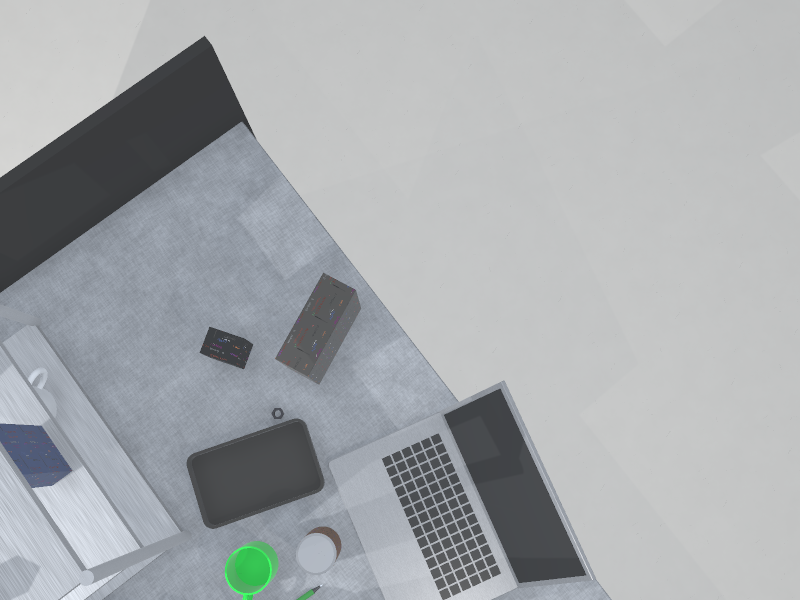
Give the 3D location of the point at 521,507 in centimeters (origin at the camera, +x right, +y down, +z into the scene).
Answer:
(20.0, 34.1, 138.9)

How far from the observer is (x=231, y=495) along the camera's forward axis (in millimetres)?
1496

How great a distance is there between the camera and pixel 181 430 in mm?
1519

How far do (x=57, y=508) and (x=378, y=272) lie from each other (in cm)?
110.7

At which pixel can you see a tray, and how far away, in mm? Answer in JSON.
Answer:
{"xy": [255, 473], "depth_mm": 1503}

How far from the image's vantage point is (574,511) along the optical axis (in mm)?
2087

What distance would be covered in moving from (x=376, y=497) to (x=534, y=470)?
1.005 ft

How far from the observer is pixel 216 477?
1502mm

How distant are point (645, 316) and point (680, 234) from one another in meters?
0.239

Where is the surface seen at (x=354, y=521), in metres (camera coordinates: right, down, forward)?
(-0.080, 0.388, 1.480)

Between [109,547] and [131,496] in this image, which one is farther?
[131,496]

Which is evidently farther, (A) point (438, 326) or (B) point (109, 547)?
(A) point (438, 326)

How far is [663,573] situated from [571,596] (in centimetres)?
70.2

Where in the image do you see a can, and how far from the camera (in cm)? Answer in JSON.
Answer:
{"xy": [318, 550], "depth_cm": 136.5}

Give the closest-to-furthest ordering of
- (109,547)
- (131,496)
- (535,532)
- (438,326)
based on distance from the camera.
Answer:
(109,547)
(535,532)
(131,496)
(438,326)

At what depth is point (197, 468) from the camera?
150.4 centimetres

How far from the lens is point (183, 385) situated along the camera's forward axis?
1.532 m

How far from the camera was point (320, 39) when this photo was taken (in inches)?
90.49

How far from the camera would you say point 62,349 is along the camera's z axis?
1543mm
